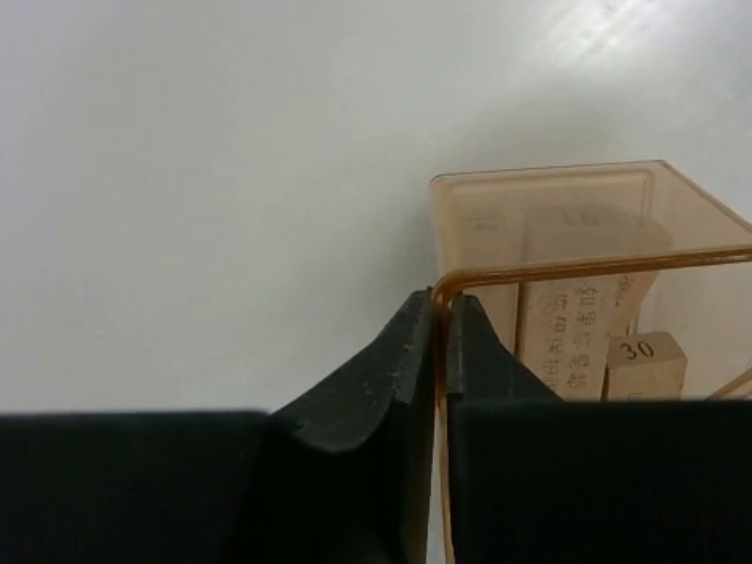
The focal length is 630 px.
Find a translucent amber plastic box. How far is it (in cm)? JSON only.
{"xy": [613, 275], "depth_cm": 14.5}
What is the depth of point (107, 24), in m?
0.24
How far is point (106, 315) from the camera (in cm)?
26.5
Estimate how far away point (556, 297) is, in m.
0.14
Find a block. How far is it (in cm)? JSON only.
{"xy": [649, 360], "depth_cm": 14.9}
